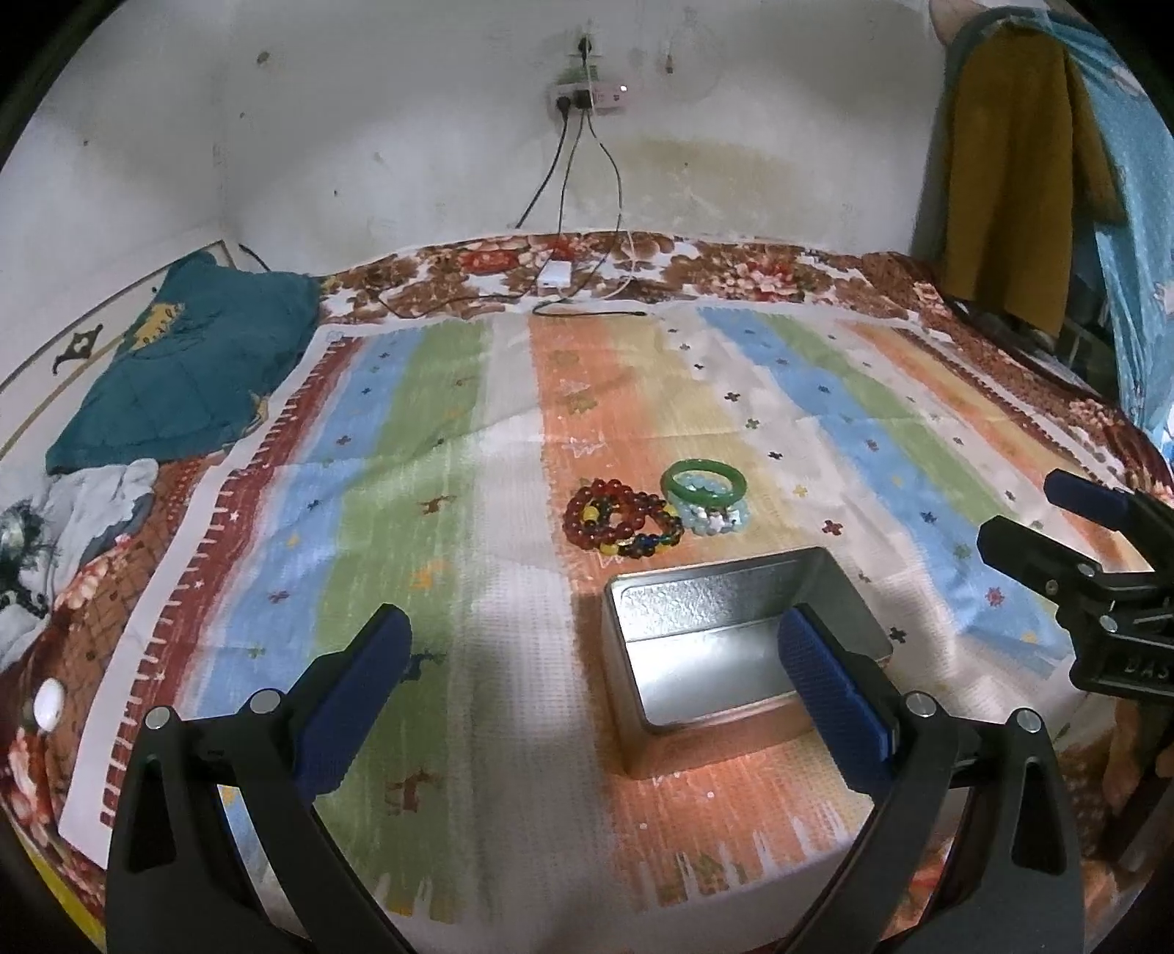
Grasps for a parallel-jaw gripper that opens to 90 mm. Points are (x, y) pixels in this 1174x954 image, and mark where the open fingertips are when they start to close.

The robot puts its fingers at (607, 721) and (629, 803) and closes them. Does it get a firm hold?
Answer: No

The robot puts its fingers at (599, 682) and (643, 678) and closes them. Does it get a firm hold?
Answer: Yes

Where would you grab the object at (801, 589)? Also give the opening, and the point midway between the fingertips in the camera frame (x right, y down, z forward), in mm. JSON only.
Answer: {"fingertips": [[757, 685], [796, 759]], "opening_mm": 48, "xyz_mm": [93, 121, 195]}

